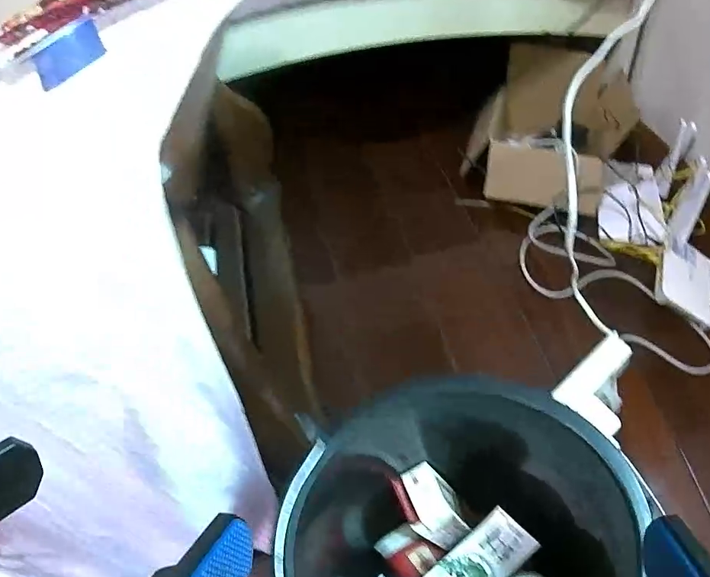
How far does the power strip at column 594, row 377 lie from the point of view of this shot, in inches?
18.6 inches.
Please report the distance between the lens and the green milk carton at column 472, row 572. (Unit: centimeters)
34.8 centimeters.
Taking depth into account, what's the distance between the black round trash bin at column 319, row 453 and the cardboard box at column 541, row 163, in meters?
0.625 meters.
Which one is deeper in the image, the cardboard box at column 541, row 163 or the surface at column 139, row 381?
The cardboard box at column 541, row 163.
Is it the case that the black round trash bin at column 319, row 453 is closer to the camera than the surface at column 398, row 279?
Yep.
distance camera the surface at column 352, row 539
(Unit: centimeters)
36.7 centimeters.
